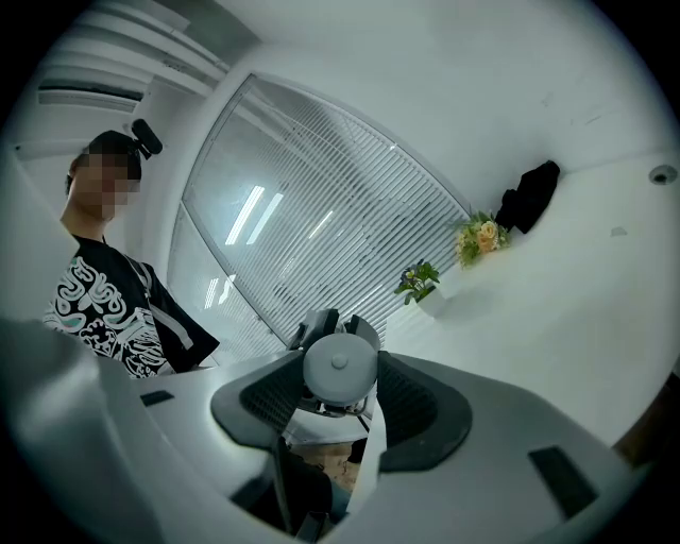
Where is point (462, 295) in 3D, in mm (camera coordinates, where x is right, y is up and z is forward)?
(314, -59, 353)

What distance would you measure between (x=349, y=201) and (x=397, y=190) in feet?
0.65

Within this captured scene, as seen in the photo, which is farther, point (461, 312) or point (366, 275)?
point (366, 275)

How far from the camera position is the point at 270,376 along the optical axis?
0.200 feet

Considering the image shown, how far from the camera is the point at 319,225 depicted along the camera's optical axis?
2.225 feet

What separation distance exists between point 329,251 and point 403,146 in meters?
0.51

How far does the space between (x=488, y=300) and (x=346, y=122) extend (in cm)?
81.9

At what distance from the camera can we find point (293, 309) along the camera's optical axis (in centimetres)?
81.0

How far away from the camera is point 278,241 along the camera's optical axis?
0.75 metres

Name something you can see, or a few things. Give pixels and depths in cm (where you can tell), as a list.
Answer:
- pale strip (372, 447)
- round grey tape measure (340, 367): 8.8 cm

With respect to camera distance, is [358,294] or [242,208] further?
[242,208]

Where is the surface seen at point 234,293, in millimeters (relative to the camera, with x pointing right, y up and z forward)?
(-653, -130, 886)

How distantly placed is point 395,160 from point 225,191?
933 millimetres

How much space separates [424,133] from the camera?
0.44 meters

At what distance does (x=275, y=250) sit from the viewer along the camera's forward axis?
30.04 inches

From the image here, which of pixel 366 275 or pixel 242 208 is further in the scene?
pixel 242 208

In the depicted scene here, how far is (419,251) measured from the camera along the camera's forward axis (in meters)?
0.58

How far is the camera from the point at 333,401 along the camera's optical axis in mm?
81
